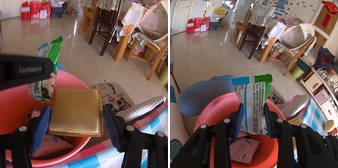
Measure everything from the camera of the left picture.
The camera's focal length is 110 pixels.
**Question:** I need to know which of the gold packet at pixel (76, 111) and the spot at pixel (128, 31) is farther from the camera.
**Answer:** the spot at pixel (128, 31)

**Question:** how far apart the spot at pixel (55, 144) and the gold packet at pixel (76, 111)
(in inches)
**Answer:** 6.9 inches

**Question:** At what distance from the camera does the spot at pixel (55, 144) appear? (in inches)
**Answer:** 9.1 inches

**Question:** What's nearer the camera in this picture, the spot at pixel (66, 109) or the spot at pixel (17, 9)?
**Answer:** the spot at pixel (66, 109)

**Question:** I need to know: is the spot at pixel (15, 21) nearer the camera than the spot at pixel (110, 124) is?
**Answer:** no

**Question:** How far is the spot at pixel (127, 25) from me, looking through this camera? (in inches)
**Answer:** 39.1 inches

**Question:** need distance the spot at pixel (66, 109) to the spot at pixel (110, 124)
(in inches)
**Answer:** 2.1 inches

